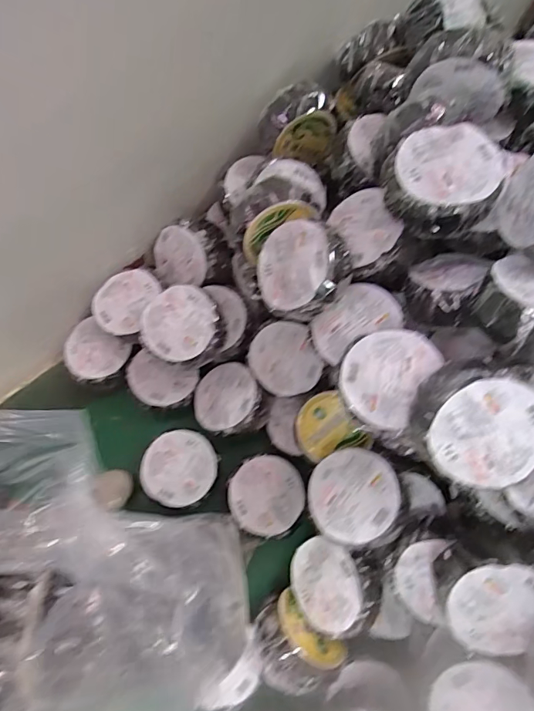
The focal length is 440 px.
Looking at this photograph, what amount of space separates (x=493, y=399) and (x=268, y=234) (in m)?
0.470

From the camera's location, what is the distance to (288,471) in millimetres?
985

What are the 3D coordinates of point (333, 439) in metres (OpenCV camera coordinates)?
(0.134, 0.169, 0.903)

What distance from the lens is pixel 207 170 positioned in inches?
39.31

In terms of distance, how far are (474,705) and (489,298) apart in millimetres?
619

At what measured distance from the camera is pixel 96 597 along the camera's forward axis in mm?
523

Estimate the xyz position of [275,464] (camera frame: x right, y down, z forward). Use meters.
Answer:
(0.019, 0.242, 0.986)

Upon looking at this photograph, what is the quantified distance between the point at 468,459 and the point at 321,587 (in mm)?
405

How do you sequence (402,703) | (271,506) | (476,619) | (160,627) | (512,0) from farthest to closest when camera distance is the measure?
1. (512,0)
2. (271,506)
3. (402,703)
4. (476,619)
5. (160,627)

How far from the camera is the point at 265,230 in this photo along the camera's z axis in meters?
0.828

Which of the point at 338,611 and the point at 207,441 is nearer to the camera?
the point at 338,611

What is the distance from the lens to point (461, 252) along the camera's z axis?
2.761ft

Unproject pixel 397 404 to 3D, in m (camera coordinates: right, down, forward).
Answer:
(0.209, 0.079, 0.723)

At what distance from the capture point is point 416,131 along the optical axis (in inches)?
28.53

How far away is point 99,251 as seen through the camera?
96.7 cm

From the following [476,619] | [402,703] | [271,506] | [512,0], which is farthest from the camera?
[512,0]

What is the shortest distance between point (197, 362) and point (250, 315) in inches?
6.58

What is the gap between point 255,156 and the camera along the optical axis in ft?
3.303

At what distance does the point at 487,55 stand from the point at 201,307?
2.152ft

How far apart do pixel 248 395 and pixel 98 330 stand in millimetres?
400

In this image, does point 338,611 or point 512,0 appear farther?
point 512,0

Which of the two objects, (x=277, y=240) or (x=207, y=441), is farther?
(x=207, y=441)

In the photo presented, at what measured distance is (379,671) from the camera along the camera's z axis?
833mm
